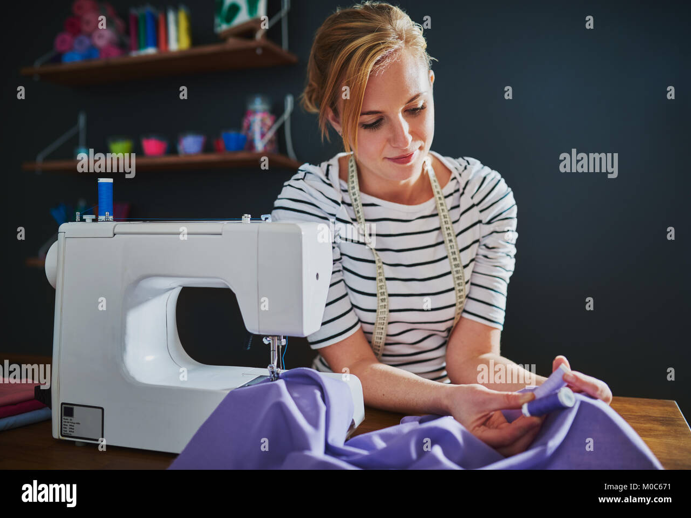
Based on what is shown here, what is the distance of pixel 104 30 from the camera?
2735 mm

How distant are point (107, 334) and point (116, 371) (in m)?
0.07

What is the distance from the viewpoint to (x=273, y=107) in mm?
2690

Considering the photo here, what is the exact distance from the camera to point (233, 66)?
2.69 meters

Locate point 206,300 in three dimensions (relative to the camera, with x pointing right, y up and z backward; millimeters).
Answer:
(-734, -217, -2869)

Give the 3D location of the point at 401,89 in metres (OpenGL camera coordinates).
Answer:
(0.12, 0.37, -1.20)

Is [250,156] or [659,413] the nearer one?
[659,413]

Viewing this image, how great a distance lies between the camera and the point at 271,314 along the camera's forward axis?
0.92 meters

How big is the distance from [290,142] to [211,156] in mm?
404

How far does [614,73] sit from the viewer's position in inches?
84.3

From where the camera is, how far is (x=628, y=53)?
2121mm

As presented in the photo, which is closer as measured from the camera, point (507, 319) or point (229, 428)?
point (229, 428)

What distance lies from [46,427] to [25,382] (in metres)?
0.26

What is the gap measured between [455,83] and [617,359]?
4.41 ft

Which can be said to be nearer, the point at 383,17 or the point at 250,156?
the point at 383,17

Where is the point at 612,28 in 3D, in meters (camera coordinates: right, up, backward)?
(1.05, 0.91, -2.13)

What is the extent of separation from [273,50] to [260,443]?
209 centimetres

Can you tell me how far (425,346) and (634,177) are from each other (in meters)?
1.32

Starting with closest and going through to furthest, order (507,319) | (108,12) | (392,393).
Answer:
(392,393), (507,319), (108,12)

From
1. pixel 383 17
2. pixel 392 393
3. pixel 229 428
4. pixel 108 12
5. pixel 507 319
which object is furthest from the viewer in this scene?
pixel 108 12

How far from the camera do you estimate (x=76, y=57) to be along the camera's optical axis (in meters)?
2.78

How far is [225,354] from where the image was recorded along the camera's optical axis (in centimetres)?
286

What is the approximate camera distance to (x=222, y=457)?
764 millimetres
